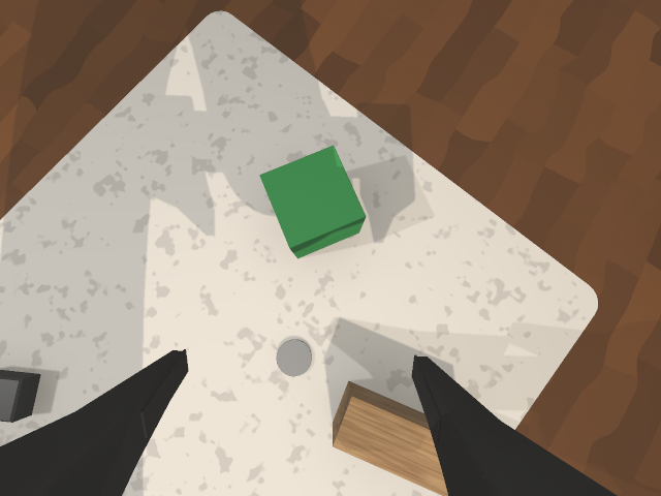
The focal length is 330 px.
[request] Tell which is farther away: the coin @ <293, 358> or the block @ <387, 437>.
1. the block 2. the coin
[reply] 2.
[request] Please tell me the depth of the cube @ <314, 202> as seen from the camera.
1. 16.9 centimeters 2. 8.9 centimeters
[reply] 1.
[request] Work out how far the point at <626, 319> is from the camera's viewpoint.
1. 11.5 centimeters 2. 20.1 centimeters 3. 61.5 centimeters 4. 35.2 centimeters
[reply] 2.
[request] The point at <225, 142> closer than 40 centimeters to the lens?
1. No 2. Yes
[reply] 2.
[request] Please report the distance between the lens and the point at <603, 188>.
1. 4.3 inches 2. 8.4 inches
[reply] 2.
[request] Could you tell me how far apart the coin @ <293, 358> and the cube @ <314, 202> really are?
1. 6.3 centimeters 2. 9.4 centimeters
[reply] 2.
